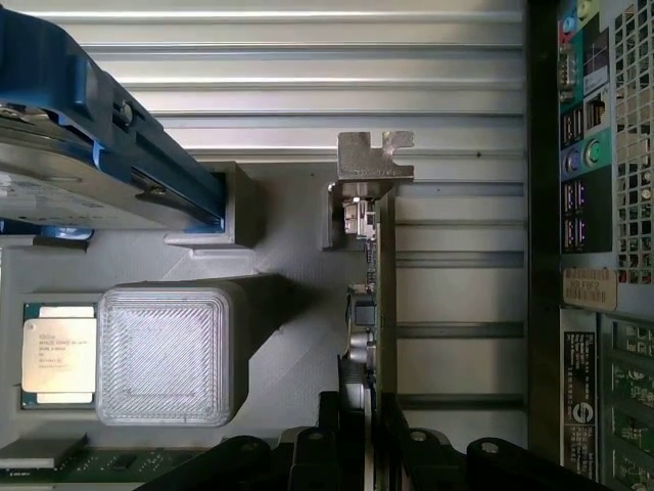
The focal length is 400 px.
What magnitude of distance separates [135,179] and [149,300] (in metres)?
0.051

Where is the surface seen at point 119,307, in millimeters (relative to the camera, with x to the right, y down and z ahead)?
(-41, 11, 79)

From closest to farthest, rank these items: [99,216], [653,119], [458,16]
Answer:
1. [653,119]
2. [99,216]
3. [458,16]

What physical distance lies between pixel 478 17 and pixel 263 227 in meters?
0.174

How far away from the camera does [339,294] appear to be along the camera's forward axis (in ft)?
0.716

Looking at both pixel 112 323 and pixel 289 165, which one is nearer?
pixel 112 323

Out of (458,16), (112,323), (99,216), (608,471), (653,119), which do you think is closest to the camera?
(112,323)

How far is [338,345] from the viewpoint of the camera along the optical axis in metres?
0.217

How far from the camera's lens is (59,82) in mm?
71

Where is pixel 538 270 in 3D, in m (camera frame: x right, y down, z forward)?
(0.108, 0.010, 0.204)

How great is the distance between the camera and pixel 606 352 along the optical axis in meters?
0.197

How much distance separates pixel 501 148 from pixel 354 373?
0.522 feet

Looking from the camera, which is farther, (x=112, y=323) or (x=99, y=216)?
(x=99, y=216)

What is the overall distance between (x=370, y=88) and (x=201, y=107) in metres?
0.098

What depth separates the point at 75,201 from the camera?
0.459 ft

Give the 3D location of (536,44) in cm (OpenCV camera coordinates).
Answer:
(11.1, -10.8, 20.9)

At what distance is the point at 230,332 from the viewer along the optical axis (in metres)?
0.080

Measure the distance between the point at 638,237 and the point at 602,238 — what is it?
0.020 meters

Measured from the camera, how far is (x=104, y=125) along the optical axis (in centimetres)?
8.7

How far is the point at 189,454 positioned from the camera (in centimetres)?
21.0

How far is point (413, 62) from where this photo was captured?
230mm

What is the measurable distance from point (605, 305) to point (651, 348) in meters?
0.031

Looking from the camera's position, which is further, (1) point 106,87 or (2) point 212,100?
(2) point 212,100
